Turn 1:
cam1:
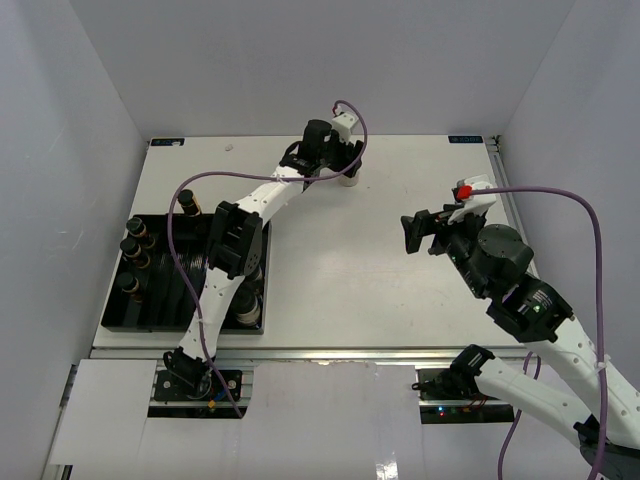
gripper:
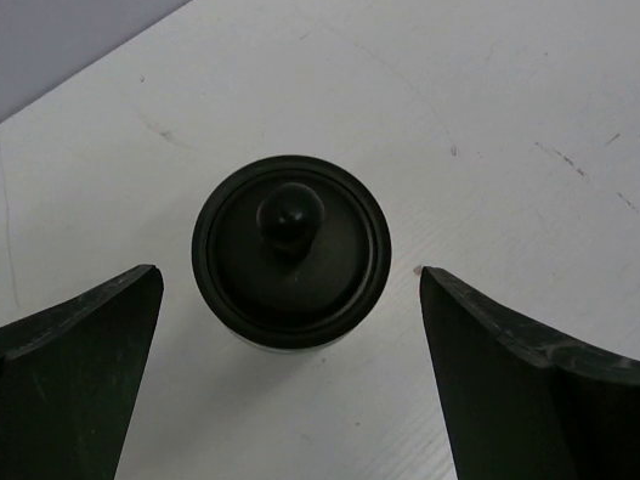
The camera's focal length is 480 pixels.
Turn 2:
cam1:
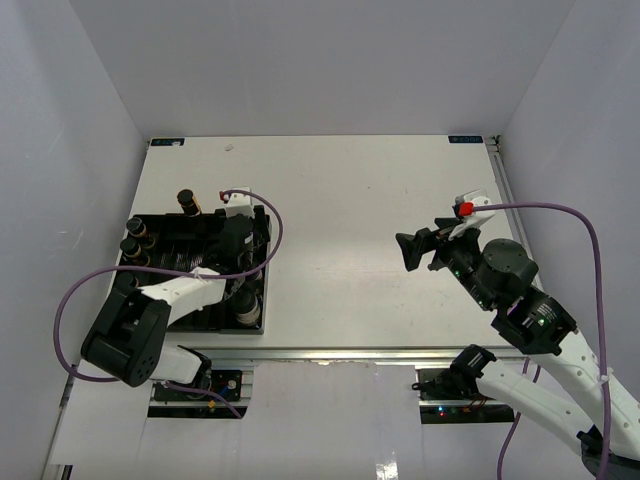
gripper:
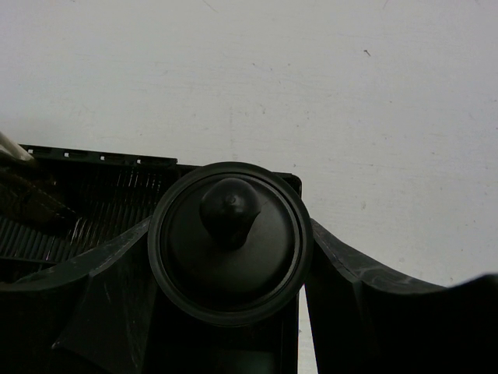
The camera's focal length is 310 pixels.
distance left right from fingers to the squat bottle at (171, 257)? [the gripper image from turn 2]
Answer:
Left: 19 mm
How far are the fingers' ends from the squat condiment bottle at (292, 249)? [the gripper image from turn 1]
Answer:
29 mm
